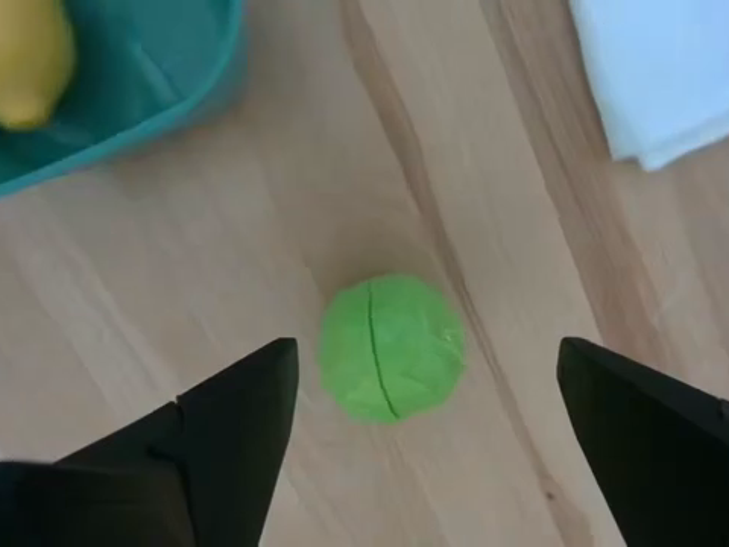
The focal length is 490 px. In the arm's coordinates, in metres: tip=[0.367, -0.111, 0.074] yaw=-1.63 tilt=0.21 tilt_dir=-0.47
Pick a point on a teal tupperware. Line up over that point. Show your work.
Teal tupperware: pixel (160, 75)
Going straight down, the gripper lands at: (408, 317)
Error right in the image: about -0.081 m
Error up in the image: about 0.078 m
Image right, in the arm's axes = (cos(yaw), sin(yaw)) = (cos(-1.63), sin(-1.63)) = (-0.059, -0.998)
Image up, in the arm's axes = (-sin(yaw), cos(yaw)) = (0.998, -0.059)
Move = error right * image right + error up * image up = -0.081 * (-0.059, -0.998) + 0.078 * (0.998, -0.059) = (0.083, 0.076) m
New position = tip + move = (0.367, -0.111) + (0.083, 0.076) = (0.450, -0.035) m
Distance to move = sqrt(0.083^2 + 0.076^2) = 0.113 m
Already lined up (within 0.02 m)? 0.113 >= 0.02, so no
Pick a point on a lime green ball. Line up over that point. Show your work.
Lime green ball: pixel (392, 336)
Going straight down, the gripper lands at: (408, 317)
Error right in the image: about -0.005 m
Error up in the image: about -0.005 m
Image right, in the arm's axes = (cos(yaw), sin(yaw)) = (cos(-1.63), sin(-1.63)) = (-0.059, -0.998)
Image up, in the arm's axes = (-sin(yaw), cos(yaw)) = (0.998, -0.059)
Move = error right * image right + error up * image up = -0.005 * (-0.059, -0.998) + (-0.005) * (0.998, -0.059) = (-0.005, 0.005) m
New position = tip + move = (0.367, -0.111) + (-0.005, 0.005) = (0.362, -0.106) m
Distance to move = sqrt((-0.005)^2 + 0.005^2) = 0.007 m
Already lined up (within 0.02 m)? 0.007 < 0.02, so yes
